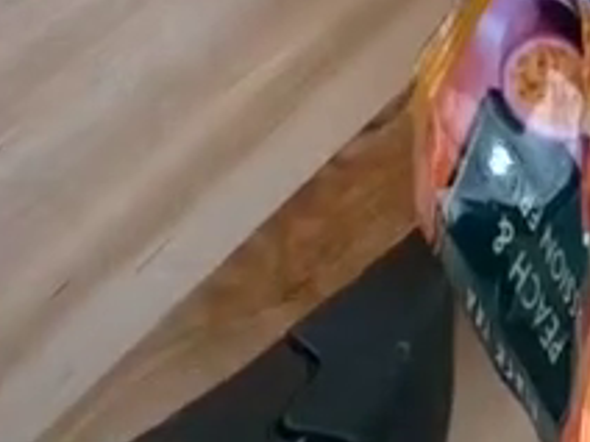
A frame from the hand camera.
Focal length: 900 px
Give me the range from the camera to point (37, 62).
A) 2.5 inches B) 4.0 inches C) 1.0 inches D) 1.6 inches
B)
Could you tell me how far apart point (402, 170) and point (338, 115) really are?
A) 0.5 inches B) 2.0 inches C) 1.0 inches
A)
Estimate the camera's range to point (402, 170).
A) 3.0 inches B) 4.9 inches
B)
